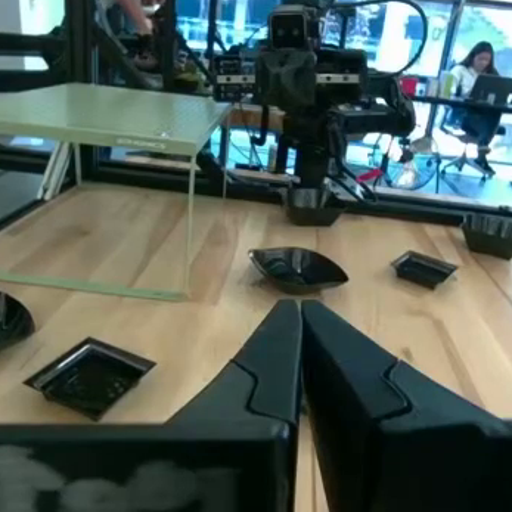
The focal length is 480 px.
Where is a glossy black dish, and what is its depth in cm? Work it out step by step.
Location: (298, 269)
Edge pixels: (260, 271), (343, 271)
Apparent size = 343 - 260 = 83 px
Physical size ≈ 8.7 cm
Distance from the camera = focal length * physical size / apparent size = 480 * 8.7 / 83 = 50.3 cm
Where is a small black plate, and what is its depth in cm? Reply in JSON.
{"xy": [87, 378], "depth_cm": 32.5}
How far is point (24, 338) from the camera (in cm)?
34.7
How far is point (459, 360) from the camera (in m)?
0.410
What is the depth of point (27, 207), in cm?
63.2
